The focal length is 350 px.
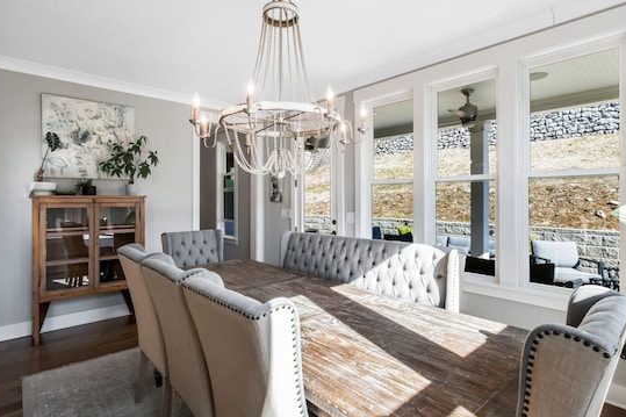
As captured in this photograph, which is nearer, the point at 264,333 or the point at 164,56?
the point at 264,333

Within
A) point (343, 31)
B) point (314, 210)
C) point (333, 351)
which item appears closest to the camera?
point (333, 351)

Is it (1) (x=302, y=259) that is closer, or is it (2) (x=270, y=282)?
(2) (x=270, y=282)

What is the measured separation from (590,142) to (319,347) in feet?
7.67

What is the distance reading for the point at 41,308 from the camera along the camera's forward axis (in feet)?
10.7

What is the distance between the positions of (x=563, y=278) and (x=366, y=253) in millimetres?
1420

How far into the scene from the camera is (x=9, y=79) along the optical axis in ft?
10.9

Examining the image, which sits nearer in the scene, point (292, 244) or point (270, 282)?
point (270, 282)

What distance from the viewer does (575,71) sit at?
7.98 feet

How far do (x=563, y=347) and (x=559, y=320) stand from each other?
87.6 inches

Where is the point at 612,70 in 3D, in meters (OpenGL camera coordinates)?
(2.01, 0.92, -2.27)

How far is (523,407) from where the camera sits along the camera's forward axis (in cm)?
74

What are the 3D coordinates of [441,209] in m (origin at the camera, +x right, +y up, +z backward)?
(1.19, -0.01, -3.16)

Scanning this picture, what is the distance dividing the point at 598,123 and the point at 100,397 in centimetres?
380

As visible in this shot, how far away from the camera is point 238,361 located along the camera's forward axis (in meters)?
1.05

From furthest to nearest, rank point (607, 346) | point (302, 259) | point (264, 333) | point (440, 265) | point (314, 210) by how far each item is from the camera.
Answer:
1. point (314, 210)
2. point (302, 259)
3. point (440, 265)
4. point (264, 333)
5. point (607, 346)

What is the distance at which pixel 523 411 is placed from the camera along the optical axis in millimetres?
744

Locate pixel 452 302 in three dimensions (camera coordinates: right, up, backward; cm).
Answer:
(90, -61, -220)

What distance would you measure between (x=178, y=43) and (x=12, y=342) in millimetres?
3118

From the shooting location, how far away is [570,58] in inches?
95.2

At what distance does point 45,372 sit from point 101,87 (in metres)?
2.80

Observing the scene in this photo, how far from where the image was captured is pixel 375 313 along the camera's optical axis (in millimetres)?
1832

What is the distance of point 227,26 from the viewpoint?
8.57ft
